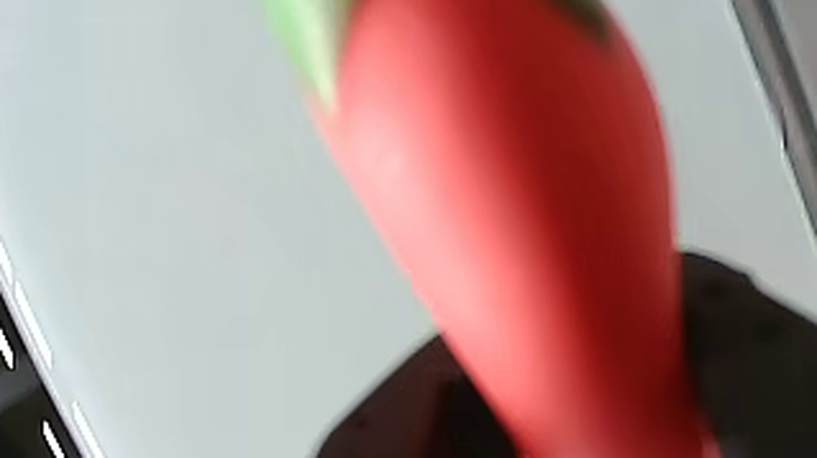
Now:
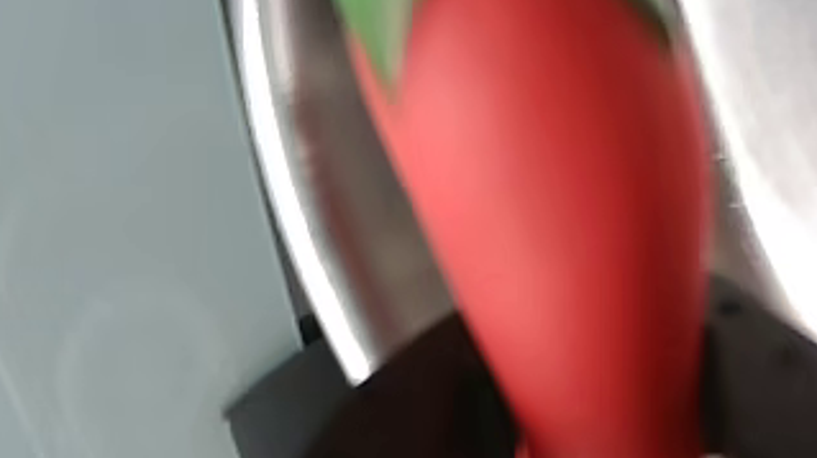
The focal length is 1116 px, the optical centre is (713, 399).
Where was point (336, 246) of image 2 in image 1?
out of view
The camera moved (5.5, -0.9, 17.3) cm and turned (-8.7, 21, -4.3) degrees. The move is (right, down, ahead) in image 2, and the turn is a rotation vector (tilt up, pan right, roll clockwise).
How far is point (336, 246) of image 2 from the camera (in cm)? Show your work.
Same point in image 1: out of view, so can't triangulate
Depth by eye ≈ 21.3 cm
